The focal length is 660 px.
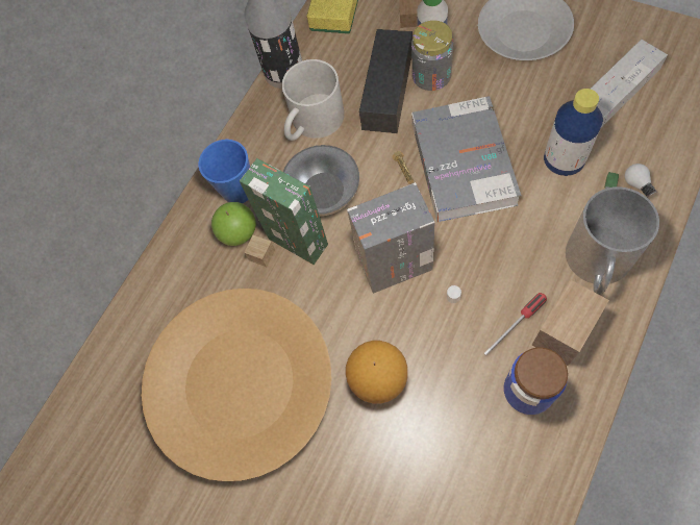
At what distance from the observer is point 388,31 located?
107.4cm

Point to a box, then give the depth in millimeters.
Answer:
(393,236), 815 millimeters

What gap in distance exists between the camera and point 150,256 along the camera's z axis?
1.02 meters

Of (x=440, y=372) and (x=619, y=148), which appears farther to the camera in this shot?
(x=619, y=148)

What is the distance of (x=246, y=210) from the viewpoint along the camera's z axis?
0.97m

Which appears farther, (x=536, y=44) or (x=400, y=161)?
(x=536, y=44)

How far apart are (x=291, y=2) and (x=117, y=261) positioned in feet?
3.50

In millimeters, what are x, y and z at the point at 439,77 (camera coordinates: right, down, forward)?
(140, -292, 1050)

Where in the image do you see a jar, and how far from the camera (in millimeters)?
(431,55), 1004 millimeters

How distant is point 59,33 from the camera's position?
2331 mm

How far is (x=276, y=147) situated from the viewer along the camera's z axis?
1.07 metres

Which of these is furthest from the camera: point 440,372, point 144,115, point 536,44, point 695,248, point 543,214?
point 144,115

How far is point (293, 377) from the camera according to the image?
91.9 cm

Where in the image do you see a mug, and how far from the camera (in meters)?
(311,90), 1.089 meters

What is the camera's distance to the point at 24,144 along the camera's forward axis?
7.080 feet

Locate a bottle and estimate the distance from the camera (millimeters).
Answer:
[573, 133], 906 millimeters

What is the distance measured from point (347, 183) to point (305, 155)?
0.257 feet

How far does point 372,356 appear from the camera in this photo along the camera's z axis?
84.7 centimetres

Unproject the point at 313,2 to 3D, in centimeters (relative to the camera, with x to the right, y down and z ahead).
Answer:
(-6.4, -44.6, 113.7)

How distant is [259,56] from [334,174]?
228mm

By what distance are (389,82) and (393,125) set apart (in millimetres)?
66
